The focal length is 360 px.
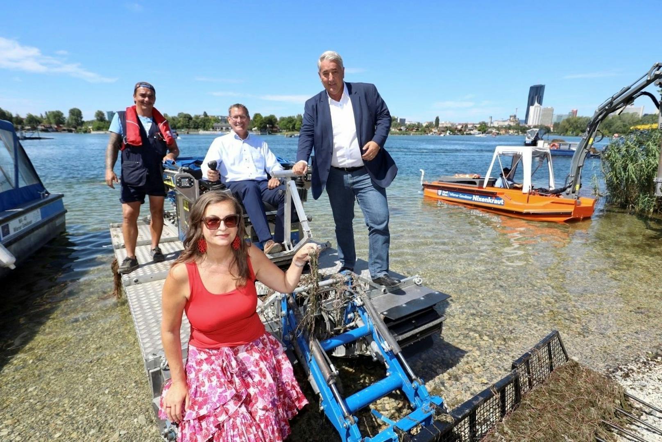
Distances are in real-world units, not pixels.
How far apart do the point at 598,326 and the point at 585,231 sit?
605cm

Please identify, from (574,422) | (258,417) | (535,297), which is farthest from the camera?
(535,297)

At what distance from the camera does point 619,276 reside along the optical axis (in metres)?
5.81

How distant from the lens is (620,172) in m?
11.3

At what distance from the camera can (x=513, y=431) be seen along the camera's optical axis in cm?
223

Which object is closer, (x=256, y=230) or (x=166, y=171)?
(x=256, y=230)

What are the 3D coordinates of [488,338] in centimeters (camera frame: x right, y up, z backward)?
(173, -129, -394)

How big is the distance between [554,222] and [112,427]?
36.0 feet

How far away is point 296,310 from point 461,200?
1119 cm

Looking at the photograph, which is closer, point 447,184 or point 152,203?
point 152,203

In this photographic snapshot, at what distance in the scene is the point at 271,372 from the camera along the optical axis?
84.5 inches

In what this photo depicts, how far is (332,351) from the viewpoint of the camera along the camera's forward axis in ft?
9.68

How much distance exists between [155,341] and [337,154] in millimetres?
2301

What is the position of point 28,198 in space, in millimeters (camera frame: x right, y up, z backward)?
(-6087, 458, -7211)

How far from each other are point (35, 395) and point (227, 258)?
2.44 metres

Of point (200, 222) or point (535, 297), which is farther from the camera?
point (535, 297)

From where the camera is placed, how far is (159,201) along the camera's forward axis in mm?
4629

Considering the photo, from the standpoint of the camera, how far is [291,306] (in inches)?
108

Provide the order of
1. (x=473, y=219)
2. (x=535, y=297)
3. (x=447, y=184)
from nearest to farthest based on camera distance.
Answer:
(x=535, y=297) → (x=473, y=219) → (x=447, y=184)

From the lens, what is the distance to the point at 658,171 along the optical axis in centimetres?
796

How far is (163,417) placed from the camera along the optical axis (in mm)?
2070

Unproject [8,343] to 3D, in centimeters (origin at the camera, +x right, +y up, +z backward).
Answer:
(-345, -131, -383)

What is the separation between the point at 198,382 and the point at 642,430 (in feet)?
10.1
